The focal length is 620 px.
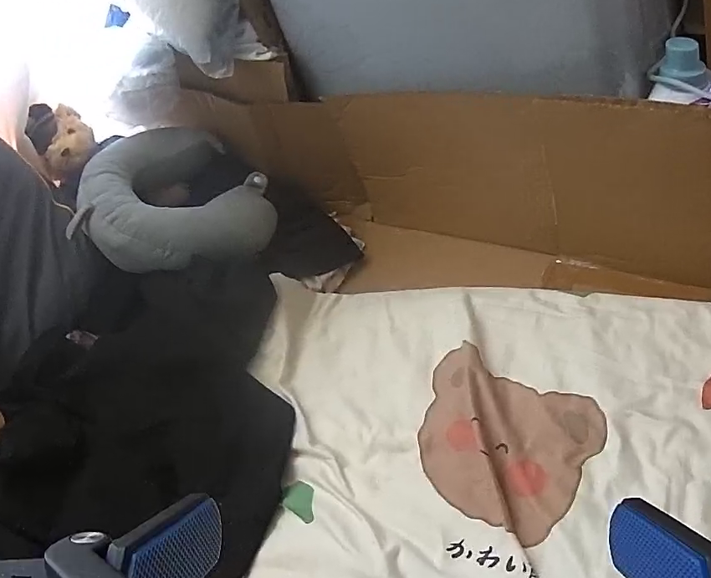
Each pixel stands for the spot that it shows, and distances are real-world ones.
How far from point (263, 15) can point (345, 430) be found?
582 millimetres

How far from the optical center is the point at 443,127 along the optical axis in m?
0.749

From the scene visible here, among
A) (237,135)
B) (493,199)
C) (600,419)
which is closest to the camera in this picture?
(600,419)

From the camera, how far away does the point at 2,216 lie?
2.481 ft

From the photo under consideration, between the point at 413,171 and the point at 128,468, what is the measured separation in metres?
0.526

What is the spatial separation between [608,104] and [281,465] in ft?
1.684

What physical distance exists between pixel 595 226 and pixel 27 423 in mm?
712

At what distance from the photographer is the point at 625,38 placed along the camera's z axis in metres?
0.603

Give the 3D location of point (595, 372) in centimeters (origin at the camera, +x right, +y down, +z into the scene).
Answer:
(24.6, 8.4, 60.3)

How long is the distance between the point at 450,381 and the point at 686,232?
309 mm

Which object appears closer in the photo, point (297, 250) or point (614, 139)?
point (614, 139)

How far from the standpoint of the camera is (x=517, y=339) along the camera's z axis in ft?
2.197

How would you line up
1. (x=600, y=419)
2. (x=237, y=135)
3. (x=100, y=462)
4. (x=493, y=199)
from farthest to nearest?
1. (x=237, y=135)
2. (x=493, y=199)
3. (x=100, y=462)
4. (x=600, y=419)

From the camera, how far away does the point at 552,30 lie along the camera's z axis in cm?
60.7

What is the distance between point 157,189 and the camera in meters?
0.921

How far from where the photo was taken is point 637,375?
1.911 ft

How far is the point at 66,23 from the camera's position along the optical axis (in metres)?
0.867

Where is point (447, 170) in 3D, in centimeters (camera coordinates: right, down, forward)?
(11.8, -15.6, 79.6)

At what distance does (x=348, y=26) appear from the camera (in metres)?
0.748

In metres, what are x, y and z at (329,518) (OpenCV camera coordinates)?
(-0.029, 0.227, 0.590)

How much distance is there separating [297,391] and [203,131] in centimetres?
47.5

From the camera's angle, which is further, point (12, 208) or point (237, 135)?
point (237, 135)

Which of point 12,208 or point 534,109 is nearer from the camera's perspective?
point 534,109
